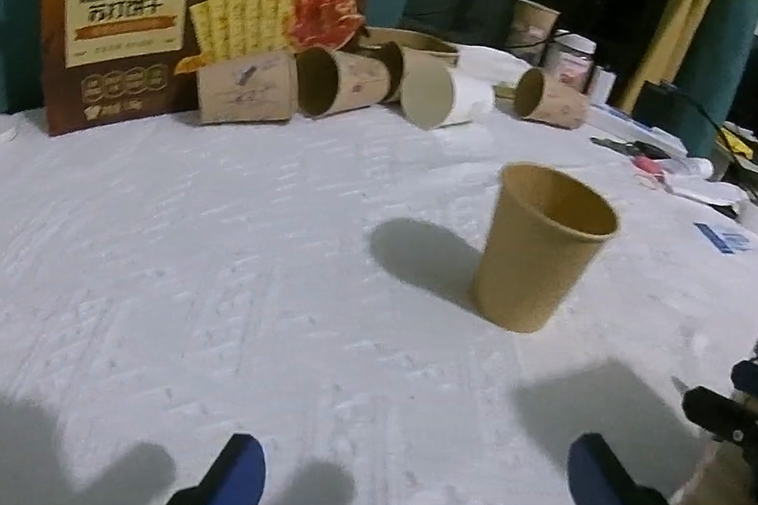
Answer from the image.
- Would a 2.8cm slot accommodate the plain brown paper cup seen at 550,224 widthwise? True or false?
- false
